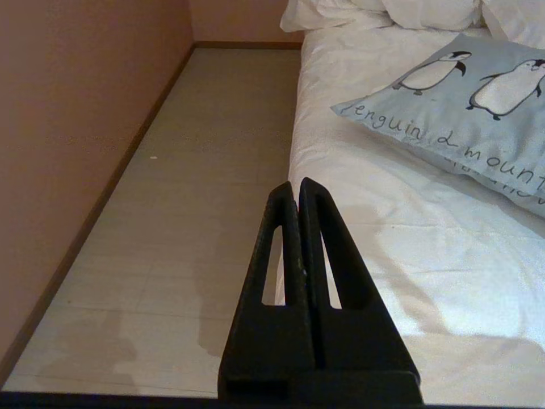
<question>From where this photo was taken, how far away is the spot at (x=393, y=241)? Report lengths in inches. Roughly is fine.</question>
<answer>In this image, the depth of the spot at (x=393, y=241) is roughly 20 in.</answer>
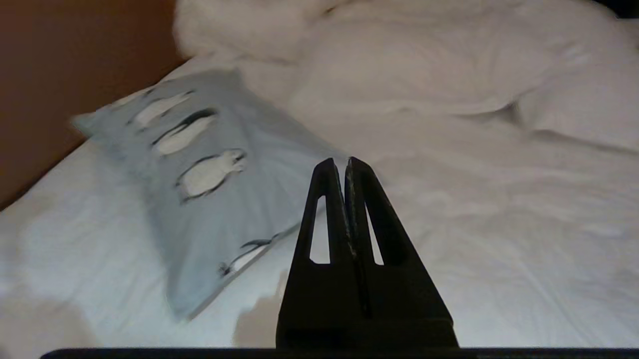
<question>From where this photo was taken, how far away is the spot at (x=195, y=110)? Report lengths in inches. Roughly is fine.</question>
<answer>In this image, the depth of the spot at (x=195, y=110) is roughly 22 in.</answer>
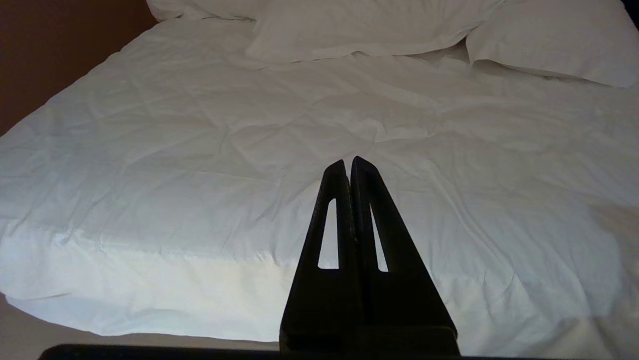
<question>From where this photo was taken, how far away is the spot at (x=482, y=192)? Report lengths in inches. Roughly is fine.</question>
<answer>In this image, the depth of the spot at (x=482, y=192) is roughly 21 in.</answer>
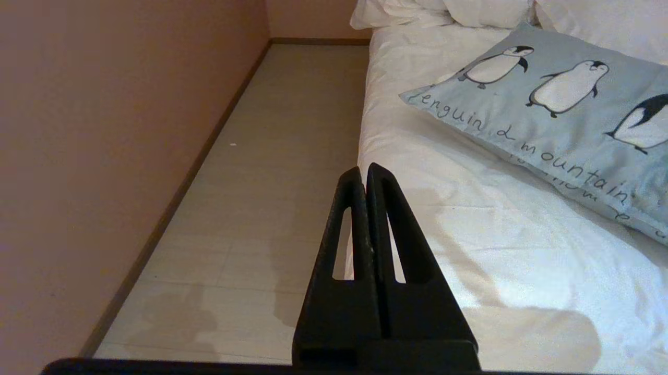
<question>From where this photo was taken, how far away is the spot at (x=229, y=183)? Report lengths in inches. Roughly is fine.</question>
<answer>In this image, the depth of the spot at (x=229, y=183) is roughly 53 in.</answer>
